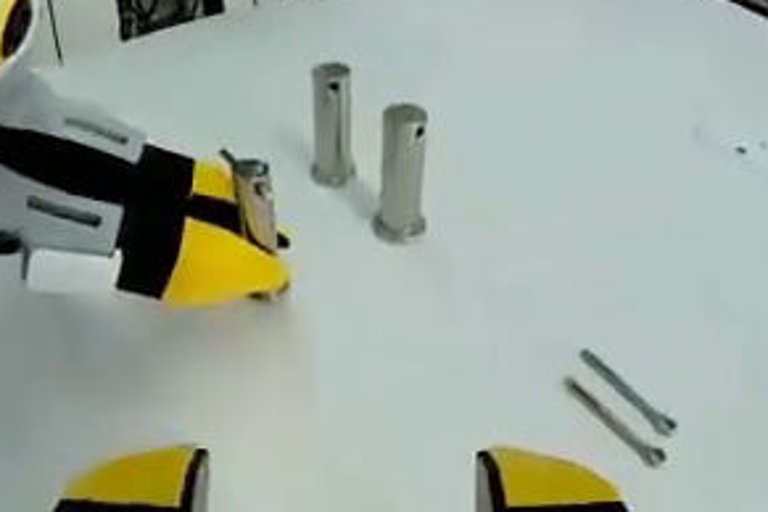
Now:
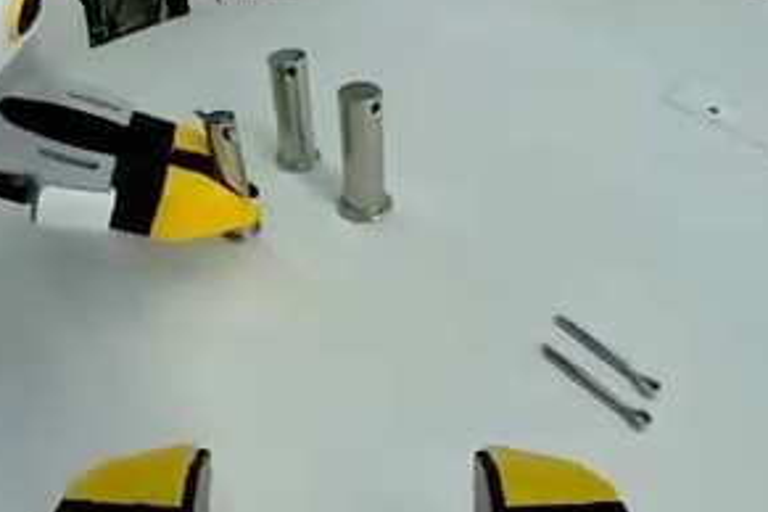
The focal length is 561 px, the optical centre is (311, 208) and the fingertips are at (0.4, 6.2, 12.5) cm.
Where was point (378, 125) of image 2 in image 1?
[420, 149]
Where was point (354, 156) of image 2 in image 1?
[393, 177]
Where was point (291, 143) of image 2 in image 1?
[327, 157]
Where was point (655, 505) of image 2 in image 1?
out of view
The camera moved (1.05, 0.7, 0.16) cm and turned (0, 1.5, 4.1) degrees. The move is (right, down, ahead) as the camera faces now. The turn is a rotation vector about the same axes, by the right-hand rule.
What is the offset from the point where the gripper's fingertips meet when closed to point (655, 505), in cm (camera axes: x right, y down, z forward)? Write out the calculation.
In image 1: out of view, so can't triangulate
Depth ≈ 13.9 cm
Right of the camera ≈ 11.3 cm
Down from the camera ≈ 9.8 cm
From the fingertips = (right, down, depth) - fingertips = (11.3, 9.8, 13.9) - (0.4, 6.2, 12.5) = (10.9, 3.6, 1.4) cm
Would closing now pinch that exact spot? no
